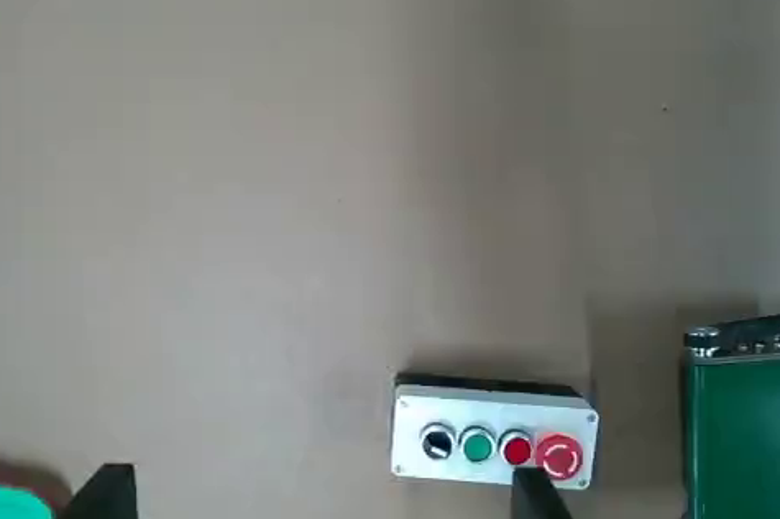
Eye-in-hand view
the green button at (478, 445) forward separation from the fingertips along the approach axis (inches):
14.0
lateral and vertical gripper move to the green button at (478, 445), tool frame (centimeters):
9.8 right, 14.0 down
